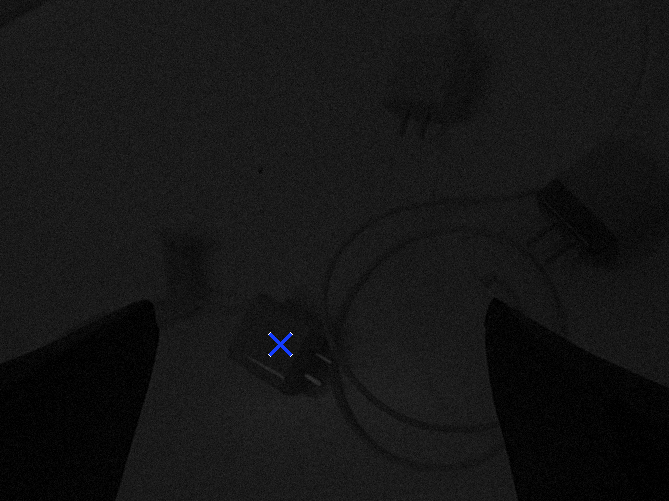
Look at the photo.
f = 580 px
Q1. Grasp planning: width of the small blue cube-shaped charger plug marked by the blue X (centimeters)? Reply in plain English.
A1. Close to 5.0 centimeters.

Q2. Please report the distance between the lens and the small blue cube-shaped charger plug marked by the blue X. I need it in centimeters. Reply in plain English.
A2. The depth is 30.6 centimeters.

